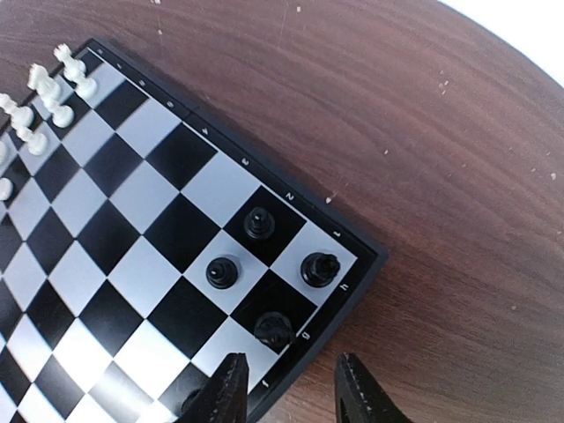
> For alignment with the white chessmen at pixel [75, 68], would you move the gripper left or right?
left
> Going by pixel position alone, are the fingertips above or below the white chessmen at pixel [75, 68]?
below
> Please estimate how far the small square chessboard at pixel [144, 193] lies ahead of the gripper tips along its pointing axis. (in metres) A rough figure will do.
0.08 m
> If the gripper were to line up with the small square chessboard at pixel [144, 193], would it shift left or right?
left
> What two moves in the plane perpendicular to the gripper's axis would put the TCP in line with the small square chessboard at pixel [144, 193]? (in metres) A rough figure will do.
0.08 m left / 0.03 m up
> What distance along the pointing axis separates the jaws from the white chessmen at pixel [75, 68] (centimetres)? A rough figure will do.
13 cm
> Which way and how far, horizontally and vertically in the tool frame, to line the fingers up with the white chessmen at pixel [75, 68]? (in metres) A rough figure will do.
0.16 m left / 0.12 m up
